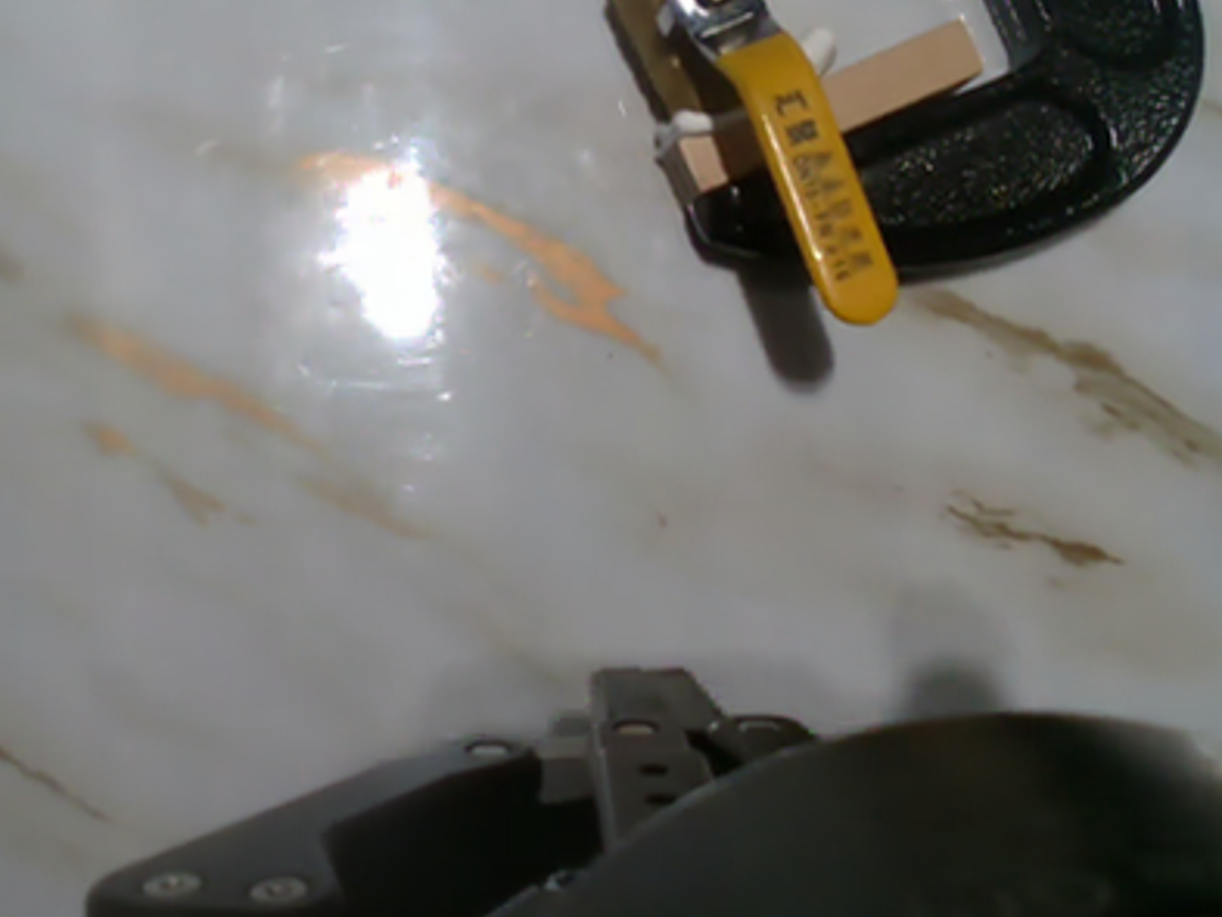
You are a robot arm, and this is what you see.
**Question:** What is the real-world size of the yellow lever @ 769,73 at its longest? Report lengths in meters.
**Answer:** 0.07 m

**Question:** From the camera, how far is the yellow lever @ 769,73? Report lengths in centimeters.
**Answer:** 31 cm

